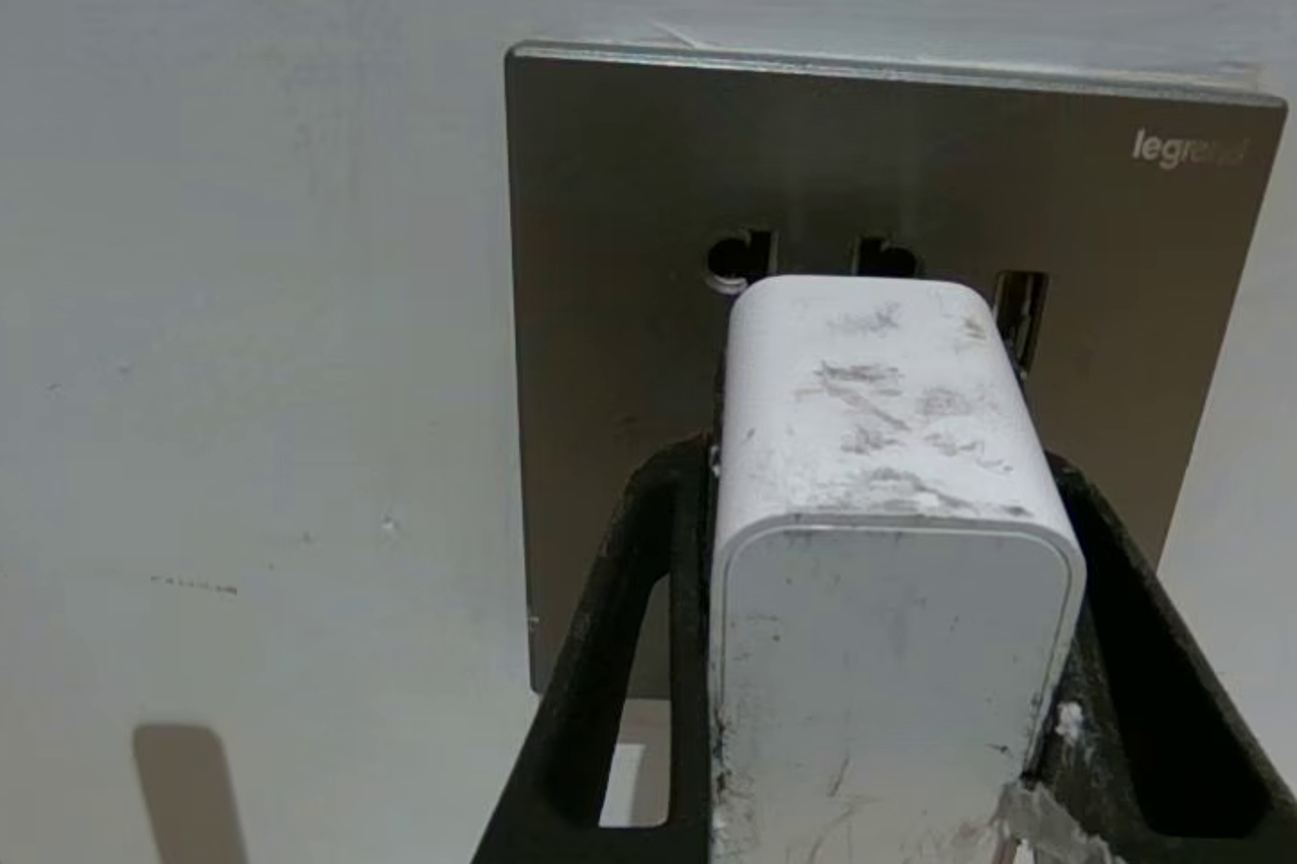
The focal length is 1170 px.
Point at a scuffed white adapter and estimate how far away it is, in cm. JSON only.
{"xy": [888, 584], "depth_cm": 9.6}
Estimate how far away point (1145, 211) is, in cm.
13.2
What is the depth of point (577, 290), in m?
0.136
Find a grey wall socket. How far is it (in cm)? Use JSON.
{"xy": [627, 225], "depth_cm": 13.2}
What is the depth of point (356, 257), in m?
0.142
